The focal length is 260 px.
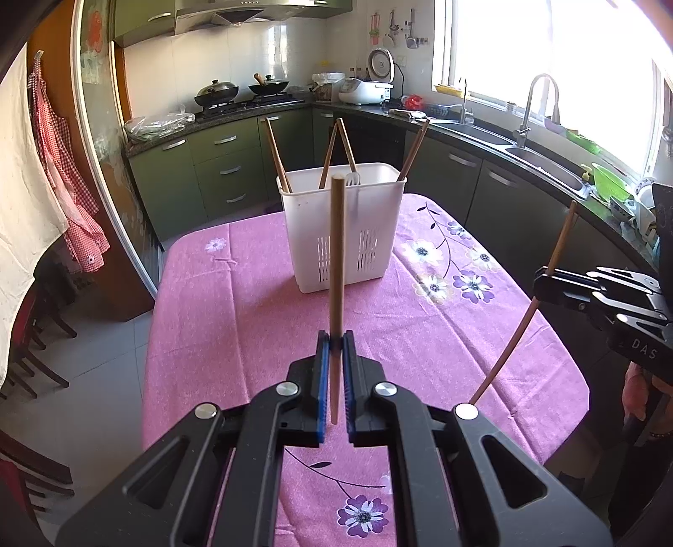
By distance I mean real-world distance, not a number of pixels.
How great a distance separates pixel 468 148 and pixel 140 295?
1.671 meters

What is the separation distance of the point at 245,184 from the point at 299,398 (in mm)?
1838

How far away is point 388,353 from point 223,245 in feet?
1.133

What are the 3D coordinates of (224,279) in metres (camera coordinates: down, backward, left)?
(0.005, -0.387, 0.174)

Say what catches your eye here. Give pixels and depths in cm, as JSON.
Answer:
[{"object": "rice cooker", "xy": [366, 91], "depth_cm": 125.0}, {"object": "white slotted utensil basket", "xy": [372, 217], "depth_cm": 30.0}, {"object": "sink", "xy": [543, 162], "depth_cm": 81.4}, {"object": "pink flowered tablecloth", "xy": [236, 320], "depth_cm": 33.1}, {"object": "wooden chopstick", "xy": [337, 253], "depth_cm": 10.5}]

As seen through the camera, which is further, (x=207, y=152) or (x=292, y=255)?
(x=207, y=152)

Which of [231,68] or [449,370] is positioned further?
[231,68]

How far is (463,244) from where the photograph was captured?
1.474 feet

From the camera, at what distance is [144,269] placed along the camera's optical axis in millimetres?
1056

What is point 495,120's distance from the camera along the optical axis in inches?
40.90

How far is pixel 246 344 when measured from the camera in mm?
305

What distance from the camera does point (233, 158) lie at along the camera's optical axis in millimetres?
1495

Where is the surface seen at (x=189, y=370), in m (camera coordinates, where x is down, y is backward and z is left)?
(0.118, -0.272, 0.181)

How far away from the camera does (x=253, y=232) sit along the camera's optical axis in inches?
18.81

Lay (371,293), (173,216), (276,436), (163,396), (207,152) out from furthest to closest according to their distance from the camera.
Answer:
1. (173,216)
2. (207,152)
3. (371,293)
4. (163,396)
5. (276,436)

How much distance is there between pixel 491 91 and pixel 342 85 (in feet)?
3.103

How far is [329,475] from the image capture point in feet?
0.643

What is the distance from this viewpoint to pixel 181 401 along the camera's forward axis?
0.241m
